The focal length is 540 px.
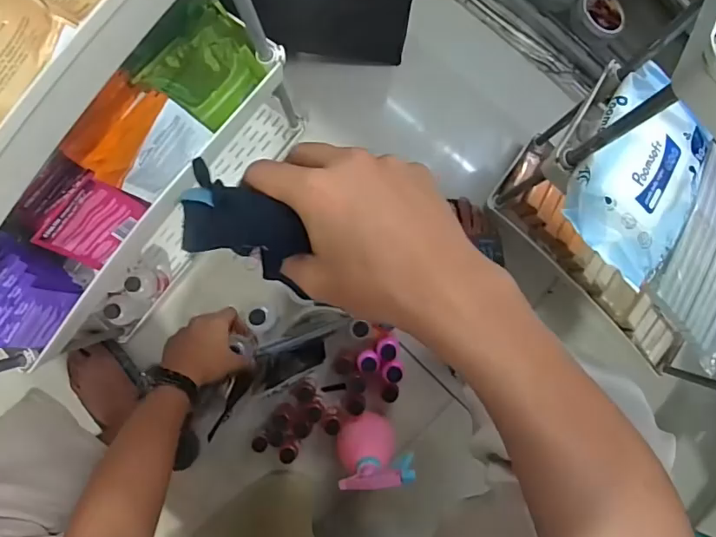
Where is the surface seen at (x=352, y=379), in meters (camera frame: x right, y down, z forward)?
(-0.003, 0.148, 0.709)

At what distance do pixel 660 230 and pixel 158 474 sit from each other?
485 millimetres

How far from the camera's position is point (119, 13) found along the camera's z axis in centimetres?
22.0

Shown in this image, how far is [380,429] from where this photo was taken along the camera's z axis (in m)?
0.720

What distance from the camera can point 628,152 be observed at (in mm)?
426

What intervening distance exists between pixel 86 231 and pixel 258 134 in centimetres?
35.0

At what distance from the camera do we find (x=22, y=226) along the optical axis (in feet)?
1.379

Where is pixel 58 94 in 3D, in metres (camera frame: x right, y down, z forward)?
(-0.142, -0.086, 0.219)

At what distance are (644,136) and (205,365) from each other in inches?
19.36

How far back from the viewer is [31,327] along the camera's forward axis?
0.415 m

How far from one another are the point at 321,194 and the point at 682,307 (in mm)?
382

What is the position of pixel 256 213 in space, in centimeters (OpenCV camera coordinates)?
(-4.9, -2.7, 25.6)

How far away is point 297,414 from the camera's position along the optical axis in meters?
0.730

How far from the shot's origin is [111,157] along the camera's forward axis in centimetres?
39.0

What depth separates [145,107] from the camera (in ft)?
1.270

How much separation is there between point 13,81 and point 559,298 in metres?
0.755

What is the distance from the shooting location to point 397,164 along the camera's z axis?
0.273 m
